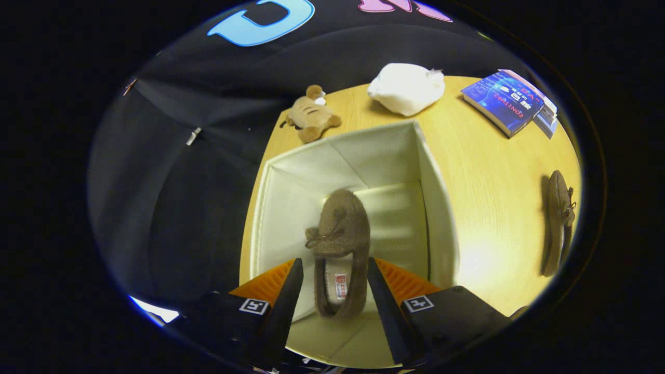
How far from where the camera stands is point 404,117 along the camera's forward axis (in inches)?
13.40

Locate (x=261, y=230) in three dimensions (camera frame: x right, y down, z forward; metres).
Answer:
(-0.087, 0.049, 0.178)

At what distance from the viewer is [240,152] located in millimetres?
785

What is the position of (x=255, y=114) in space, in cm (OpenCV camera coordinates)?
(-38.9, -43.8, 66.4)

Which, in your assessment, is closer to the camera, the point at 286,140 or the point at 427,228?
the point at 427,228

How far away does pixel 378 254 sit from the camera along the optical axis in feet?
0.80

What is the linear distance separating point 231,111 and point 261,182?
2.341ft

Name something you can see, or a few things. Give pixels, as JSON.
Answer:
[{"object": "open box", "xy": [439, 208]}]

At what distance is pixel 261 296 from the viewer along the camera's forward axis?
0.08 m

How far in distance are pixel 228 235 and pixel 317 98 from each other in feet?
2.48

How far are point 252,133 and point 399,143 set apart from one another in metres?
0.88

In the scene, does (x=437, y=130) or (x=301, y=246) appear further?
(x=437, y=130)

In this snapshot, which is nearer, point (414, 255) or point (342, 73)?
point (414, 255)

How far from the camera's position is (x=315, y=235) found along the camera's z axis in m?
0.24

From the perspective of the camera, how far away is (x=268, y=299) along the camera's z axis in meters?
0.08

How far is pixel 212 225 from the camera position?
2.008ft

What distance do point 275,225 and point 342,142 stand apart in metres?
0.14

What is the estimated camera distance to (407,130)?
140 millimetres
